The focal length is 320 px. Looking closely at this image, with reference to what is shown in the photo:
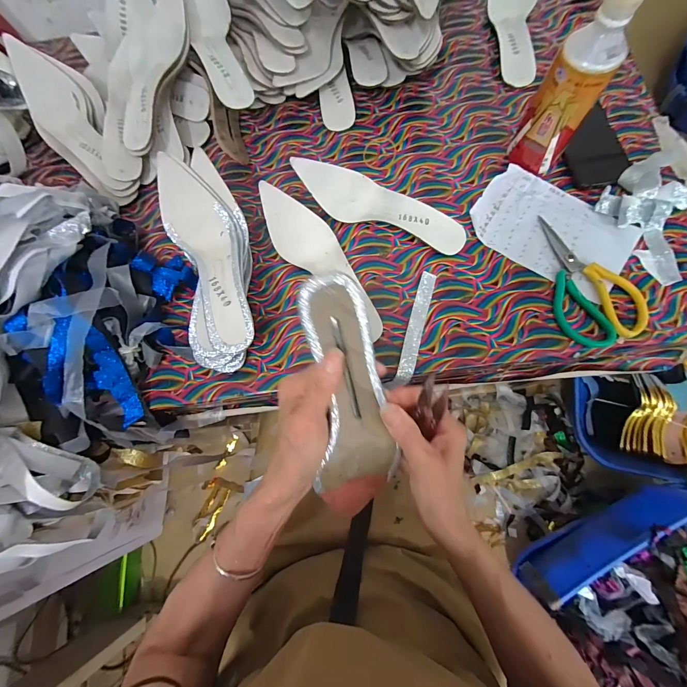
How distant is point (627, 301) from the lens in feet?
1.351

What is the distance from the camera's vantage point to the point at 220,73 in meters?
0.476

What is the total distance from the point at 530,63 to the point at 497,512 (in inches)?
42.74

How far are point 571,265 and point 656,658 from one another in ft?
2.964

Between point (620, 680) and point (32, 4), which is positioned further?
point (620, 680)

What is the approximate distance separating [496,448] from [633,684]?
54.3 cm

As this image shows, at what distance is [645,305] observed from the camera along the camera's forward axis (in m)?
0.401

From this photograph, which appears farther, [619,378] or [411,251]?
[619,378]

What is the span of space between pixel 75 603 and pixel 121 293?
4.174 ft

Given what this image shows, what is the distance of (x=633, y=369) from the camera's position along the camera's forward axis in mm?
464

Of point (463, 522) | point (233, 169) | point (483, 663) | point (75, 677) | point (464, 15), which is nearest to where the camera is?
point (463, 522)

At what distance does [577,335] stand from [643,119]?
0.383 metres

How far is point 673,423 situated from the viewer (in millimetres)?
871

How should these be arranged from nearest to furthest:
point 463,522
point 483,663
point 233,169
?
point 463,522
point 483,663
point 233,169

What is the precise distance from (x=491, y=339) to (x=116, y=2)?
0.781 m

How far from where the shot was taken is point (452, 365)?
408mm

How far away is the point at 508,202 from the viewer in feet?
1.503

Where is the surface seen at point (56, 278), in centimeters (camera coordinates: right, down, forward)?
(-35.5, -8.0, 39.1)

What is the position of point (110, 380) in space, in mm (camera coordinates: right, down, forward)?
(-292, 46, 396)

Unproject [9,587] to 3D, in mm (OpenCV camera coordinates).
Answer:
(-625, 457, 592)

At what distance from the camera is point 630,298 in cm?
41.0

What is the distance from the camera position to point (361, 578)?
36.0cm

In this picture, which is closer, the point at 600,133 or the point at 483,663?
the point at 483,663
